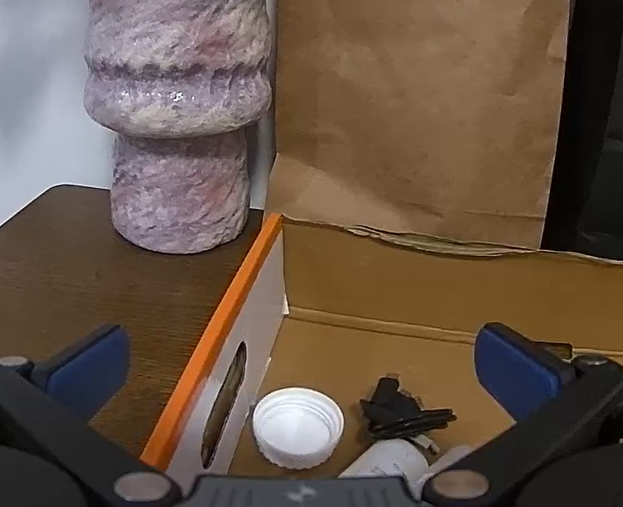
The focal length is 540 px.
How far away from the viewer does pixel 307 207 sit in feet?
1.30

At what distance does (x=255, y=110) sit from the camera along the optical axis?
0.35 m

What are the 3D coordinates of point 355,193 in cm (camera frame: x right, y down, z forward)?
(3.2, -4.3, 38.9)

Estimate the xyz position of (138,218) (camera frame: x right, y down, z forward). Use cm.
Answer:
(-12.4, -2.4, 37.5)

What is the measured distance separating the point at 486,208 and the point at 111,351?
29.9cm

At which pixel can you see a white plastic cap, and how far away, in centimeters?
(298, 426), 23.9 centimeters

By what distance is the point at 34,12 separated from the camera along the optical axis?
42.6cm

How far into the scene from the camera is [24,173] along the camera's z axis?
0.52 m

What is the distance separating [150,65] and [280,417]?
21.2cm

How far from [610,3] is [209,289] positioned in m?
0.32

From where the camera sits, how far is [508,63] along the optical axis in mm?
326

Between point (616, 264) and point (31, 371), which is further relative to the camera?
point (616, 264)

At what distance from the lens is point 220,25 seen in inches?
12.00

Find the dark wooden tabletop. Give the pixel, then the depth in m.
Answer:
[16,277], 0.343 m

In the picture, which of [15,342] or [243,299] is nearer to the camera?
[243,299]

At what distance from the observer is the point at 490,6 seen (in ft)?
1.03

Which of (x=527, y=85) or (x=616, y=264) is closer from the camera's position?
(x=616, y=264)

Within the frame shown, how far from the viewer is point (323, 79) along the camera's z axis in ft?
1.20

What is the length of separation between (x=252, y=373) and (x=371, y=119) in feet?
0.63
